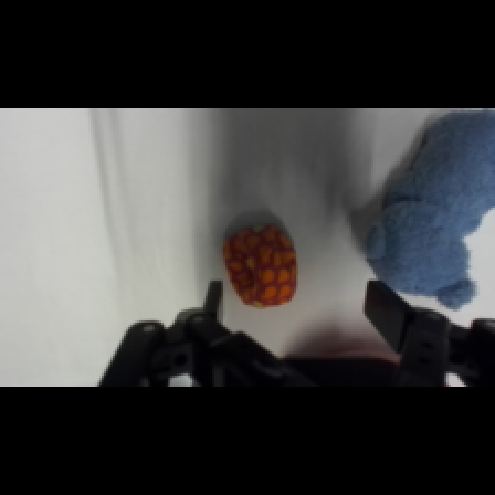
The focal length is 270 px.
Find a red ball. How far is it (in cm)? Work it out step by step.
Position in the image: (264, 266)
Edge pixels: (254, 228), (269, 306)
Apparent size = √((269 − 254)² + (306 − 228)²) = 79 px
True size ≈ 6.5 cm
Distance = focal length × true size ÷ apparent size = 270 × 6.5 ÷ 79 = 22.2 cm
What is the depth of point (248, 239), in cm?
22.1
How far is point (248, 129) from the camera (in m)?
0.232
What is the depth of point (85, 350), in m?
0.282
